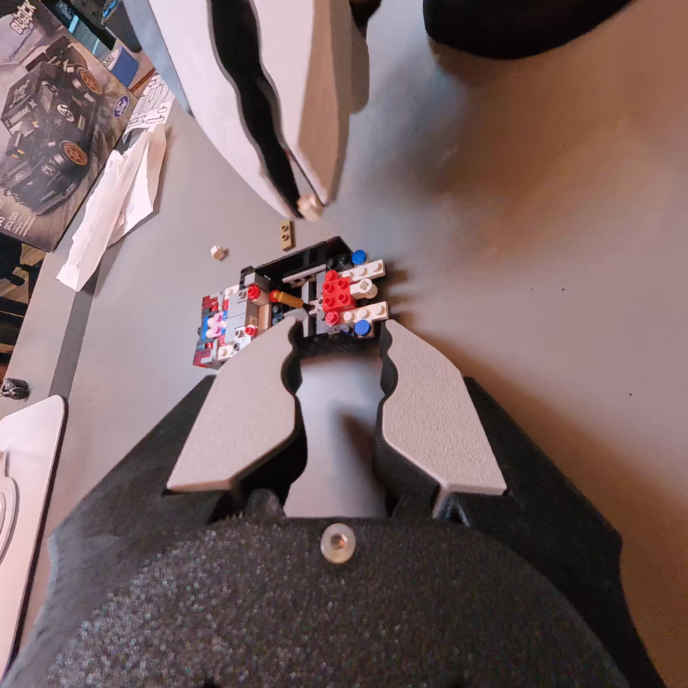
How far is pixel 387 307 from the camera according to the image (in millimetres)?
143

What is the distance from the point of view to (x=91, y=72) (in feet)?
1.251

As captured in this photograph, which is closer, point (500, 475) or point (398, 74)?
point (500, 475)

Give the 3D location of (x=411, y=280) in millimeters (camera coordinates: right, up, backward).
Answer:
(36, 34, -153)

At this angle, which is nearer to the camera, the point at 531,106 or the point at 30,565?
the point at 531,106

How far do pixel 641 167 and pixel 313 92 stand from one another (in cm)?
13.5

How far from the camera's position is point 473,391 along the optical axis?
8.7cm

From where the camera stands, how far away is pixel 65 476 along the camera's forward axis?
0.253m

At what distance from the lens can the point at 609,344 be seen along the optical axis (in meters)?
0.108

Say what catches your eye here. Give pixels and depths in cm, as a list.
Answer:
- tan two-stud plate (286, 232): 20.3 cm
- grey desk (484, 335): 12.9 cm
- red block (337, 294): 15.0 cm
- gold-brown pin (286, 297): 15.9 cm

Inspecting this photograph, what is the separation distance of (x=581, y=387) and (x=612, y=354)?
1.6 cm

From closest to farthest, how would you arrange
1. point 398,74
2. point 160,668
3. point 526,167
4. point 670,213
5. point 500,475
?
point 160,668
point 500,475
point 670,213
point 526,167
point 398,74

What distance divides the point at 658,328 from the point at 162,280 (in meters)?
0.331

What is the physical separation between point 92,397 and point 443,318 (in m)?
0.315

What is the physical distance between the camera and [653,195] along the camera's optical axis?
114mm

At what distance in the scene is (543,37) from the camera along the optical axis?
148 mm

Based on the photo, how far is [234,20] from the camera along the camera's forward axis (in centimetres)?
10.2

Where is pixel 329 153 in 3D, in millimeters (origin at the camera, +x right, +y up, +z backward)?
(-5, 64, -96)
